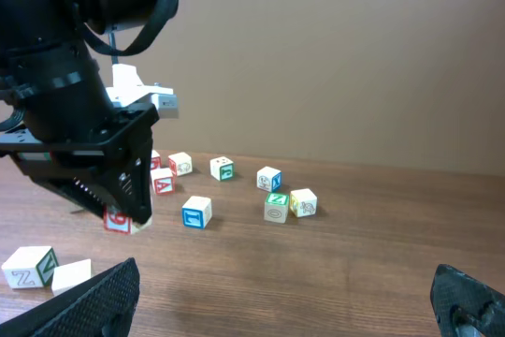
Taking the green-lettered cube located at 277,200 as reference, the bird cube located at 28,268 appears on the left side in the photo.
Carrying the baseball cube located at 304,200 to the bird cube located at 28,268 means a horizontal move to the left in the frame.
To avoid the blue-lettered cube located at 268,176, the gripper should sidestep right.
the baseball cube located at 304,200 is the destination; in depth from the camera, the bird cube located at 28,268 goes farther
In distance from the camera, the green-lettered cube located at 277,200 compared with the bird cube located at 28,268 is farther.
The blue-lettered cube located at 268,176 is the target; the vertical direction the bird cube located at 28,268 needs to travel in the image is up.
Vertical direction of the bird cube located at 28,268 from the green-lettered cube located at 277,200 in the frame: down
